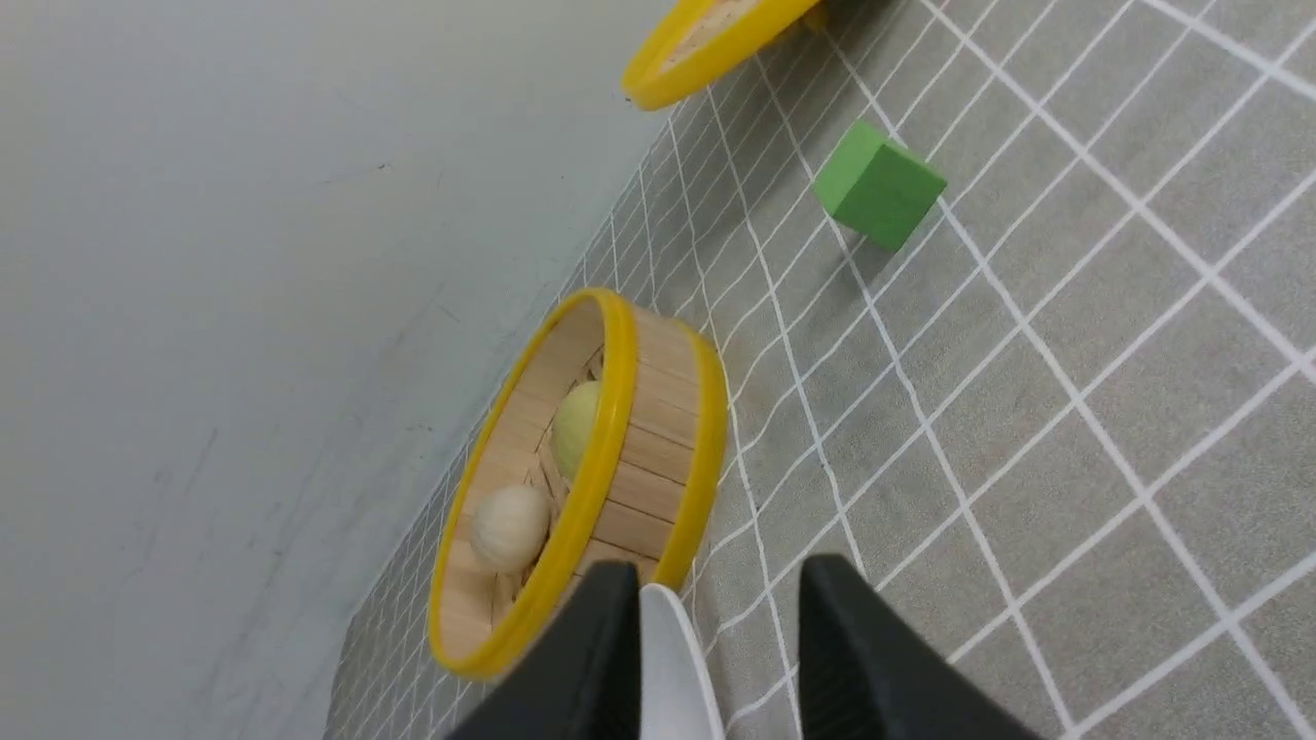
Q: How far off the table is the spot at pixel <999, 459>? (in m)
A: 0.000 m
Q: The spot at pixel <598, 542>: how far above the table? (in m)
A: 0.047 m
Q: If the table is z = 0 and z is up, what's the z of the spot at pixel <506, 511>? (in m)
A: 0.055 m
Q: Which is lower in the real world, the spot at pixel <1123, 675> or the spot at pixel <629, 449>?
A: the spot at pixel <1123, 675>
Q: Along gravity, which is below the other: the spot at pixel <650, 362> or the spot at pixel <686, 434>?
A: the spot at pixel <686, 434>
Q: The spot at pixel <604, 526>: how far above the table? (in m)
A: 0.048 m
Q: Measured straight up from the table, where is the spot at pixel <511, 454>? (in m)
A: 0.045 m
